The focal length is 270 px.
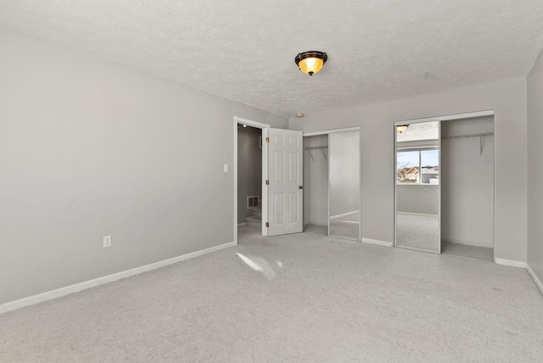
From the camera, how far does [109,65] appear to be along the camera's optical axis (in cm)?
296

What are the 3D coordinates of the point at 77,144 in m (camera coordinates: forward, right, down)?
(2.72, -1.95, -0.37)

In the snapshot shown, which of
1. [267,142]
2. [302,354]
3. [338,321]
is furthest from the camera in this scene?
[267,142]

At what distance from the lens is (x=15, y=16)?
2.14 meters

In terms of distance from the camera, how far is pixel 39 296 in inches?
97.3

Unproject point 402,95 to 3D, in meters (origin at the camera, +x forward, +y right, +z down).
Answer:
(4.16, 2.01, -1.32)

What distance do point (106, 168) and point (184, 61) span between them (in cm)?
144

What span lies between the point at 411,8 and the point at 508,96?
2543 mm

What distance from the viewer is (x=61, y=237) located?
2615 mm

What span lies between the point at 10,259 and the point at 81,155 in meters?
1.07

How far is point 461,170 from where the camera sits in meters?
4.48

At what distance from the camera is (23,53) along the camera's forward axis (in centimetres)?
239

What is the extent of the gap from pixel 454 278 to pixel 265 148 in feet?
11.3

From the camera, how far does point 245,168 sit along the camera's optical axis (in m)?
6.55

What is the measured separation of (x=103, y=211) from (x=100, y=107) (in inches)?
43.9

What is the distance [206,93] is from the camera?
4008 millimetres

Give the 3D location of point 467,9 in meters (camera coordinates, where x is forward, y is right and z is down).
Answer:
(2.05, 1.48, -1.30)

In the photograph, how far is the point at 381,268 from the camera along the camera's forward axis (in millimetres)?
3381

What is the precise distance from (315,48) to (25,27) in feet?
8.33

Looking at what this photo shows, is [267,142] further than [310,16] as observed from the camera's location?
Yes

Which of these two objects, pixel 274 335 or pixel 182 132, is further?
pixel 182 132

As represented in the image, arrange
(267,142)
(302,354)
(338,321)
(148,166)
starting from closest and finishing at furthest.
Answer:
(302,354), (338,321), (148,166), (267,142)

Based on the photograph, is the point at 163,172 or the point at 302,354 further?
the point at 163,172
